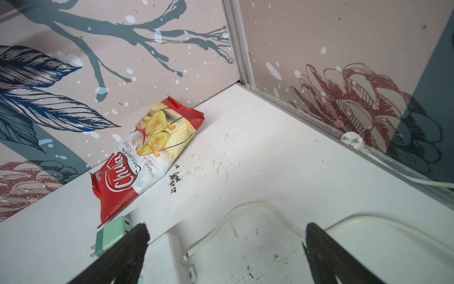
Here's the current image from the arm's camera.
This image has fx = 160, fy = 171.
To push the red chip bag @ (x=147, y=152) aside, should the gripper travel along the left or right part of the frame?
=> Left
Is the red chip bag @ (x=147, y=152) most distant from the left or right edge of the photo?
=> Right
